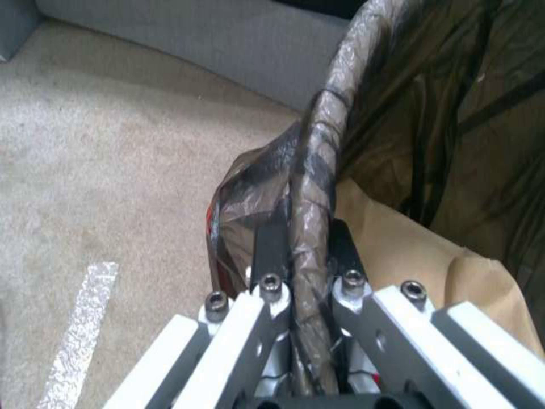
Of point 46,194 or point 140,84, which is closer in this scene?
point 46,194

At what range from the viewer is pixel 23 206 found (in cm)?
46.8

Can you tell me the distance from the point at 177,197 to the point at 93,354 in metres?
0.231

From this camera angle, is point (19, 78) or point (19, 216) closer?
point (19, 216)

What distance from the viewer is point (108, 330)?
16.33 inches

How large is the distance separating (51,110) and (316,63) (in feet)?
1.783

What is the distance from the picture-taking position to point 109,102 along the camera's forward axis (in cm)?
58.3

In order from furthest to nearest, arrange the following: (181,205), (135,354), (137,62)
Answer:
(137,62)
(181,205)
(135,354)

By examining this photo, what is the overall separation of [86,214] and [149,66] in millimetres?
312

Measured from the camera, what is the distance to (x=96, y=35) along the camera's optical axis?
0.674m

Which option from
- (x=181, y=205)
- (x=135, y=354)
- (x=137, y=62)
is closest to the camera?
(x=135, y=354)

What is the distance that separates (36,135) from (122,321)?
1.115ft

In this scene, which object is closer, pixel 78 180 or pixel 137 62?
pixel 78 180

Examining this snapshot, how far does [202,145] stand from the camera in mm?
573

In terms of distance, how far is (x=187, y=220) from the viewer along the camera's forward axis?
510 mm

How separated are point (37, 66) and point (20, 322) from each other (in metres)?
0.439

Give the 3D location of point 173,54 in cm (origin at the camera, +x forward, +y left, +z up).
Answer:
(66.4, 23.8, 27.8)

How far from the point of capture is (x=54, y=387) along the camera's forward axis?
1.234 feet

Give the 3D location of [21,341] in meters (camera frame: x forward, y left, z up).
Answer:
(0.390, 0.358, -0.143)

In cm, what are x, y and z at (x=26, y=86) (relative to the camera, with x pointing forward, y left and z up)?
(57.2, 51.5, 19.1)

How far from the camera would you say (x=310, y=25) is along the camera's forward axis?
52.1cm

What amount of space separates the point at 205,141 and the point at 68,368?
0.367m

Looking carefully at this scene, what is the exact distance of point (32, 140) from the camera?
0.519 meters
